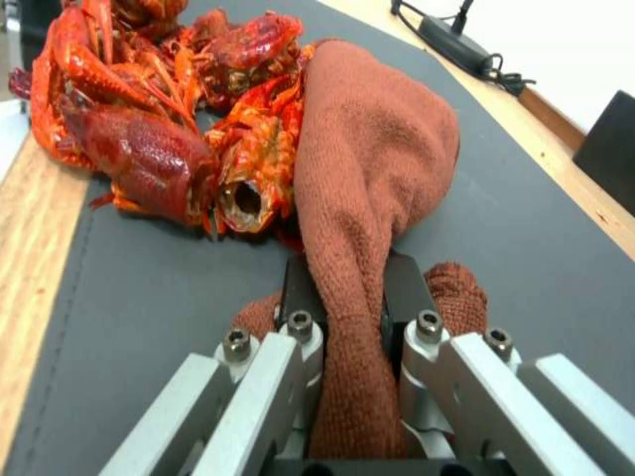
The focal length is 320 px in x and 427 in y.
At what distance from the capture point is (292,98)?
0.526 feet

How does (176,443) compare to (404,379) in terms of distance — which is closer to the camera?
(176,443)

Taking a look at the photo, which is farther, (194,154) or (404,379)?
(194,154)

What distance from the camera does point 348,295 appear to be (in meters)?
0.096

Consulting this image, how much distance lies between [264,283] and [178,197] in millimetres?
42

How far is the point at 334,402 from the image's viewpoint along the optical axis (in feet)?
0.292

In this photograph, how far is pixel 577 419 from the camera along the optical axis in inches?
2.53

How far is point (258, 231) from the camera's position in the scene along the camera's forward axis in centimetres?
13.7

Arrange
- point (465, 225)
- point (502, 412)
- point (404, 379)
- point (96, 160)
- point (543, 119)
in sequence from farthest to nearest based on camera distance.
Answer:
point (543, 119) > point (465, 225) > point (96, 160) > point (404, 379) > point (502, 412)

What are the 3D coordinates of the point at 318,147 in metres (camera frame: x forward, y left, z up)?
(0.117, -0.001, 0.024)

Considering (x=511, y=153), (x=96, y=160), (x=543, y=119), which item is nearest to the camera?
(x=96, y=160)

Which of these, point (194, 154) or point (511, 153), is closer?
point (194, 154)

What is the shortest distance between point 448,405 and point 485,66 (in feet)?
2.009

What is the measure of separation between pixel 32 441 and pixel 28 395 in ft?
0.036

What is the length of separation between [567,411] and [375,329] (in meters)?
0.047

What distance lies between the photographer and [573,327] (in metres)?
0.205

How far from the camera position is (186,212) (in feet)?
0.414

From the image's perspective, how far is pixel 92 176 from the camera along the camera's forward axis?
0.453 feet

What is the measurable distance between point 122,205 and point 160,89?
0.150 ft

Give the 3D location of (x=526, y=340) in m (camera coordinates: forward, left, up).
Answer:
(0.180, -0.119, -0.043)

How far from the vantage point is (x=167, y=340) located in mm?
110

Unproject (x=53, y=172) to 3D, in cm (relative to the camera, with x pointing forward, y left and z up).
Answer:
(13.6, 10.9, 2.1)

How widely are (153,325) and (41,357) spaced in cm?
3.1
